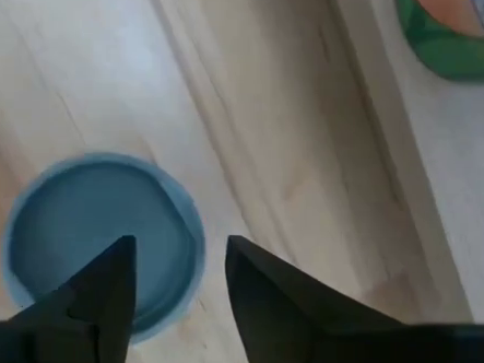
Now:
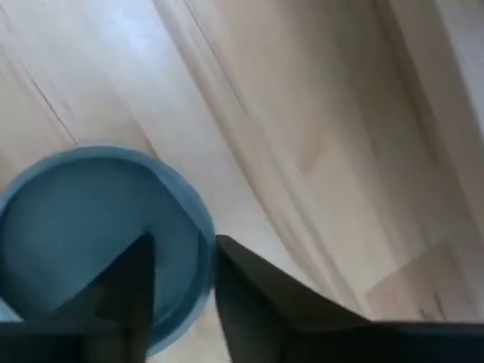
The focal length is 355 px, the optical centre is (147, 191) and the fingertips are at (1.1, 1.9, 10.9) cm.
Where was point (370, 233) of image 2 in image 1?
[339, 257]
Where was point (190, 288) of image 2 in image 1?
[178, 285]
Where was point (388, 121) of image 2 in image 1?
[357, 163]
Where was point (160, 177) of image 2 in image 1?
[162, 185]
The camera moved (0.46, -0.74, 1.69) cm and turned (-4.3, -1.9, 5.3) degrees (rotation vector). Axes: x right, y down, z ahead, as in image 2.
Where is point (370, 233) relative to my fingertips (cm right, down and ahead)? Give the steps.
In image 1: (339, 257)
Lens distortion: small
Without the rotation = (339, 257) rotated by (4.3, 1.9, -5.3) degrees = (357, 212)
Disparity in y = 212 - 233 = -21 px
Pixels from centre = 212 - 191 = 21 px
Depth = (focal length * move down - pixels from centre * move ahead) / disparity = (355 * (-0.74) - 21 * 1.69) / (-21) = (-262.7 - 35.49) / (-21) = -298.19 / (-21) = 14.2 cm
Right of the camera = (x - centre x) * depth / focal length = (370 - 147) * 14.2 / 355 = 8.9 cm
Down from the camera = (y - centre y) * depth / focal length = (233 - 191) * 14.2 / 355 = 1.7 cm
From the fingertips = (right, down, depth) - fingertips = (8.9, 1.7, 14.2) - (1.1, 1.9, 10.9) = (7.8, -0.2, 3.3) cm
Between the fingers? no
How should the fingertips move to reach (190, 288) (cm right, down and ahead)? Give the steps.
In image 1: (178, 285)
Lens distortion: small
Without the rotation = (178, 285) rotated by (4.3, 1.9, -5.3) degrees = (197, 254)
Disparity in y = 254 - 288 = -34 px
Pixels from centre = 254 - 191 = 63 px
Depth = (focal length * move down - pixels from centre * move ahead) / disparity = (355 * (-0.74) - 63 * 1.69) / (-34) = (-262.7 - 106.47) / (-34) = -369.17 / (-34) = 10.9 cm
Right of the camera = (x - centre x) * depth / focal length = (190 - 147) * 10.9 / 355 = 1.3 cm
Down from the camera = (y - centre y) * depth / focal length = (288 - 191) * 10.9 / 355 = 3.0 cm
From the fingertips = (right, down, depth) - fingertips = (1.3, 3.0, 10.9) - (1.1, 1.9, 10.9) = (0.2, 1.1, 0.0) cm
Between the fingers? maybe
